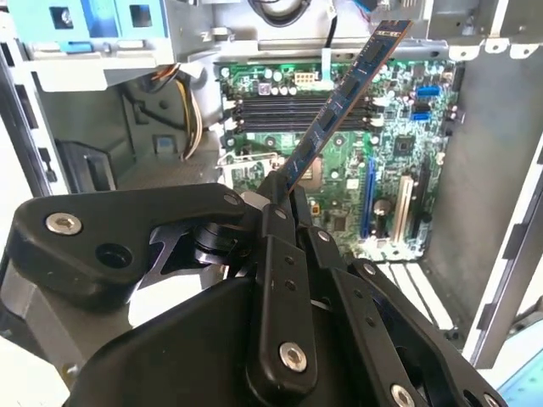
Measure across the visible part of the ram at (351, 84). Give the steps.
Physical size ≈ 8.3 cm
Endpoints: (284, 179), (398, 20)
Size in the image = √((398 − 284)² + (179 − 20)²) = 196 px
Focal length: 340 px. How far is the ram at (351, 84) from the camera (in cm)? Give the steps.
Depth = focal length × physical size ÷ size in the image = 340 × 8.3 ÷ 196 = 14.4 cm
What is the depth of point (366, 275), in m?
0.110
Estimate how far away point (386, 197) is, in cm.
39.6
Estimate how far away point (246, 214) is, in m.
0.118
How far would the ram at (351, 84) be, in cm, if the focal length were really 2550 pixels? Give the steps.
Depth = focal length × physical size ÷ size in the image = 2550 × 8.3 ÷ 196 = 108.0 cm
